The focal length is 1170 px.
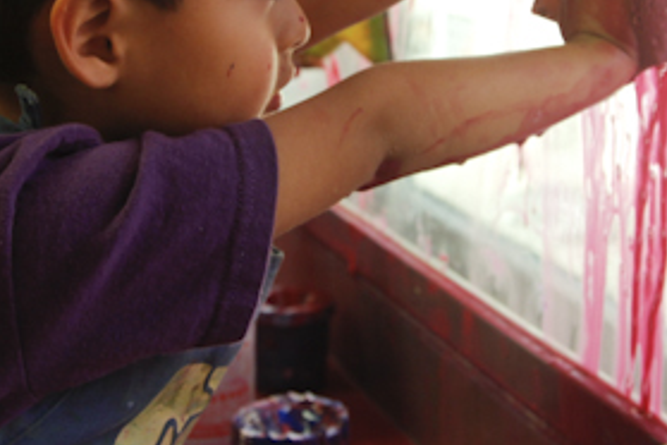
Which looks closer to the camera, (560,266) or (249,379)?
(560,266)

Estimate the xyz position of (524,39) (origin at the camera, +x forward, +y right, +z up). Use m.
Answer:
(0.94, 0.16, 0.15)

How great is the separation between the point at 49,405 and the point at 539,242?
45cm

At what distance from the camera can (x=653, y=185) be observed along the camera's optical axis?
2.65ft

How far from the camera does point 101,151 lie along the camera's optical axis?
0.60 meters

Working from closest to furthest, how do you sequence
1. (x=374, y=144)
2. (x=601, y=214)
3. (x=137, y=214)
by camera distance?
(x=137, y=214)
(x=374, y=144)
(x=601, y=214)

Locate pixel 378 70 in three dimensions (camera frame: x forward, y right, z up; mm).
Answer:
(680, 27, 89)

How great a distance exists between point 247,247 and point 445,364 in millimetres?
505

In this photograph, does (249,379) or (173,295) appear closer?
(173,295)

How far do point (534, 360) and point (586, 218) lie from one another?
117mm

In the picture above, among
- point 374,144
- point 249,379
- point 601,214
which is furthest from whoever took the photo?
point 249,379

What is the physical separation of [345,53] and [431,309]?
1.20 feet

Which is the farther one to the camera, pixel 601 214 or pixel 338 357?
pixel 338 357

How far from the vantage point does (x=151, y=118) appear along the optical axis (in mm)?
675

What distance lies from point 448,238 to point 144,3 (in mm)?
545

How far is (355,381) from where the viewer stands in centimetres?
129

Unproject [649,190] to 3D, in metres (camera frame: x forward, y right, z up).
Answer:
(0.81, 0.22, 0.02)

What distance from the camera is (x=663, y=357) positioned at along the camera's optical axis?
2.63 feet

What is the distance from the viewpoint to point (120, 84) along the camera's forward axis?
0.66m

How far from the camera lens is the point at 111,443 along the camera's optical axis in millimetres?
712

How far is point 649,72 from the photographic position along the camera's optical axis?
798mm

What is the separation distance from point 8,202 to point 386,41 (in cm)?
70

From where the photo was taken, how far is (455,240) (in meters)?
1.11
